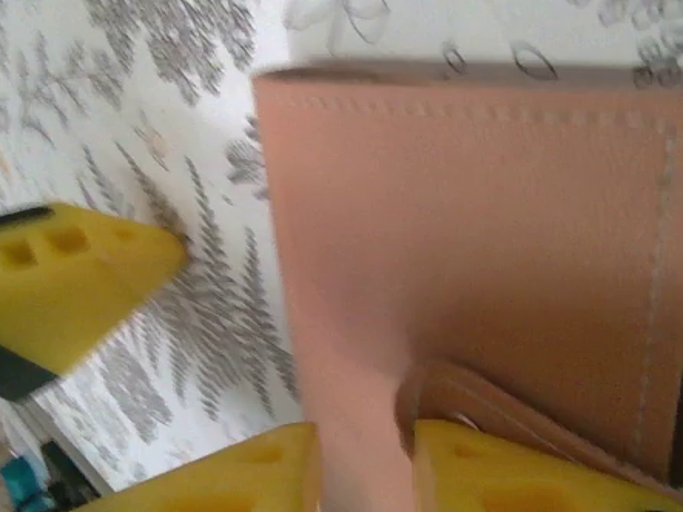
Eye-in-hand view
Input: Which of these is closer to the viewer: the spot at (375, 259) or the spot at (565, 481)?
1. the spot at (565, 481)
2. the spot at (375, 259)
Output: 1. the spot at (565, 481)
Input: Who is nearer to the camera, the spot at (114, 232) or the spot at (438, 36)?
1. the spot at (438, 36)
2. the spot at (114, 232)
Output: 1. the spot at (438, 36)
Input: Please tell me the depth of the spot at (503, 380) as seen from the camera.
1. 8.3 cm
2. 5.6 cm
Output: 1. 8.3 cm
Input: I'd like the distance from the camera to the spot at (289, 171).
1. 10.2 cm
2. 18.1 cm
Output: 1. 10.2 cm
Input: From the camera, how far is the spot at (626, 421)?
1. 11.2 cm
2. 7.2 cm
Output: 2. 7.2 cm
